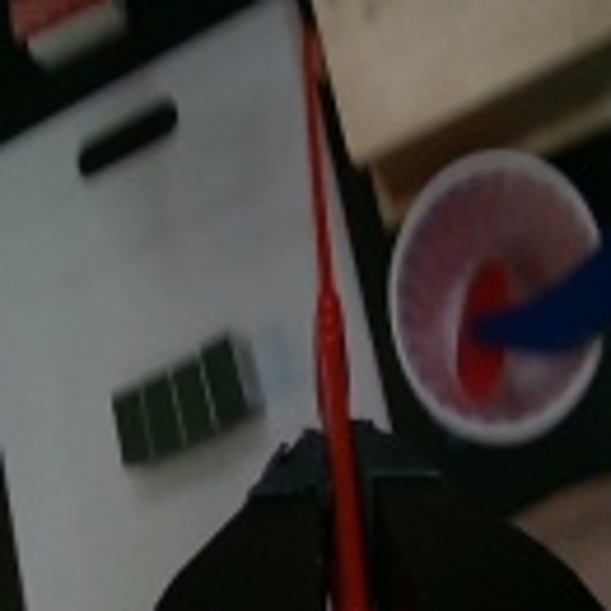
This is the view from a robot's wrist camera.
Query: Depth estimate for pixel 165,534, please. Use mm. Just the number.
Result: 449
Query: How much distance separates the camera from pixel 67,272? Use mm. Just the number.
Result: 502
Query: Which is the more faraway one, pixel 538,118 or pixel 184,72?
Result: pixel 184,72
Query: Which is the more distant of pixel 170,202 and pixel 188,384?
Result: pixel 170,202
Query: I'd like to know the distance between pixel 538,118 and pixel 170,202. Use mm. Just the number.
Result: 239
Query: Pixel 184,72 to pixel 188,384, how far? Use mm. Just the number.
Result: 180
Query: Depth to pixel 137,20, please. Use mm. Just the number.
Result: 534
